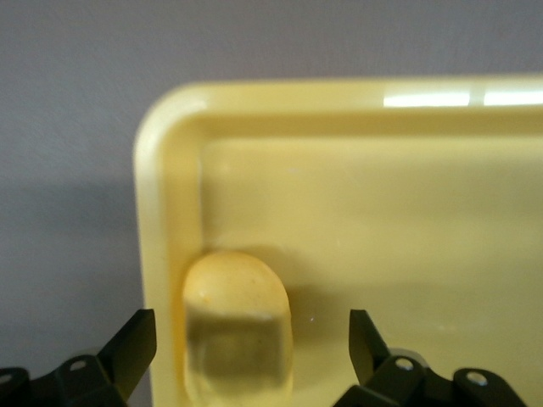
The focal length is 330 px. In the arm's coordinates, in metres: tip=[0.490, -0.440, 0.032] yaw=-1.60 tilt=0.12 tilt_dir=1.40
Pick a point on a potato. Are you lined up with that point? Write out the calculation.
Potato: at (237, 314)
Going straight down, the gripper lands at: (254, 327)
Offset right in the picture ≈ -0.008 m
Offset up in the picture ≈ 0.008 m
Picture right, in the arm's axes = (cos(yaw), sin(yaw)) = (cos(-1.60), sin(-1.60)) = (-0.029, -1.000)
Picture up, in the arm's axes = (-sin(yaw), cos(yaw)) = (1.000, -0.029)
Move = offset right × picture right + offset up × picture up = -0.008 × (-0.029, -1.000) + 0.008 × (1.000, -0.029) = (0.008, 0.008) m
Goal = tip + move = (0.490, -0.440) + (0.008, 0.008) = (0.498, -0.432) m
Distance to move = √(0.008² + 0.008²) = 0.011 m
Lined up (within 0.02 m)? 0.011 < 0.02, so yes
